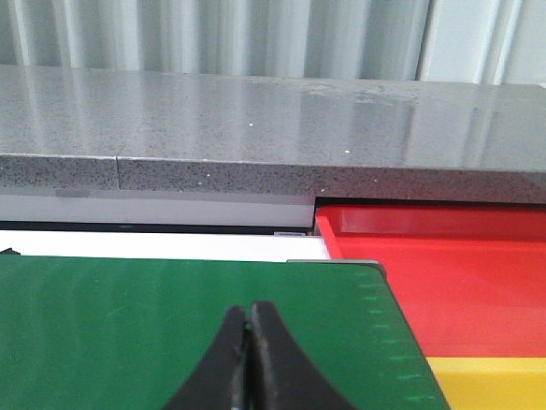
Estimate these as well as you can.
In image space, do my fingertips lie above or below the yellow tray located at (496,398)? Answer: Above.
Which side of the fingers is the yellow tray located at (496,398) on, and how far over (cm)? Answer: Right: 16.7 centimeters.
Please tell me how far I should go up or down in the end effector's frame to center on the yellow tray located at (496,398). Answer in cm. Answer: Down: 15.8 centimeters.
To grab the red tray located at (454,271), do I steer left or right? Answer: Right.
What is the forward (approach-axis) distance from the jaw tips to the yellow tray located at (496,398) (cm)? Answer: 15.6 centimeters.
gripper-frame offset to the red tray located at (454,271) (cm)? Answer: Right: 21.1 centimeters, then down: 15.4 centimeters, then forward: 33.3 centimeters.
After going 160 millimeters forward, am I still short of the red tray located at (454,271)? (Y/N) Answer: Y.
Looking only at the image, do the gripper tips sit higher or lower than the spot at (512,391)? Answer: Higher.
